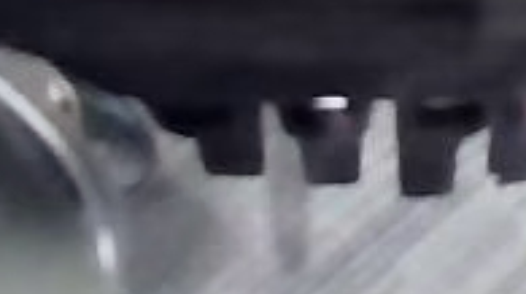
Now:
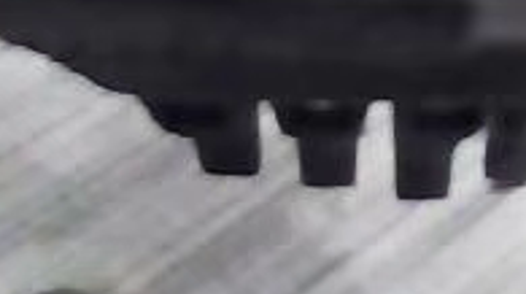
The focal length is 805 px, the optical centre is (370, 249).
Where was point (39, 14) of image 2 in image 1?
on the gripper
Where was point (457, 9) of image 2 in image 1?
on the gripper
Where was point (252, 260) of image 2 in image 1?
out of view
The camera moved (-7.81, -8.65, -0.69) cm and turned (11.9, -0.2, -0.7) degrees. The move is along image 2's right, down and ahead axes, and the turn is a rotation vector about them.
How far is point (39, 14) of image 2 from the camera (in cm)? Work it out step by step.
Match in image 1: it moves with the camera, so can't triangulate
Depth ~ 5.6 cm
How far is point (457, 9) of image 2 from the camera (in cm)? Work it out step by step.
Match in image 1: it moves with the camera, so can't triangulate
Depth ~ 5.5 cm
